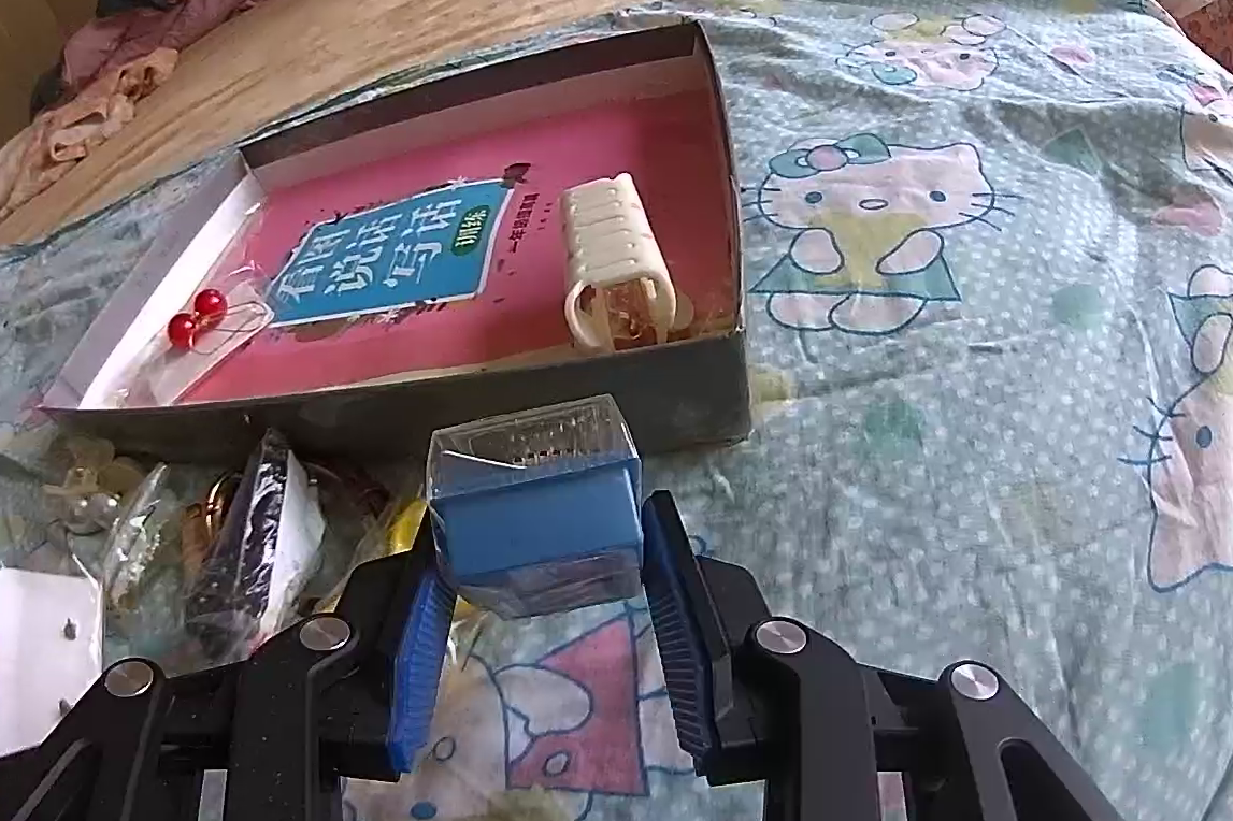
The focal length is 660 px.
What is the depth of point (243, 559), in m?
0.166
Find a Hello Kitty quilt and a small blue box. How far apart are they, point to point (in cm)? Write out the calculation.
Hello Kitty quilt: at (1085, 356), depth ≈ 15.0 cm
Small blue box: at (535, 497), depth ≈ 9.9 cm
Difference in the image plane ≈ 16.3 cm
Depth difference = 15.0 − 9.9 = 5.1 cm
Straight-line distance = √(difference in the image plane² + depth difference²) = √(16.3² + 5.1²) = 17.1 cm
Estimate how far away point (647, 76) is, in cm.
32.5
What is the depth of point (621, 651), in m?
0.152
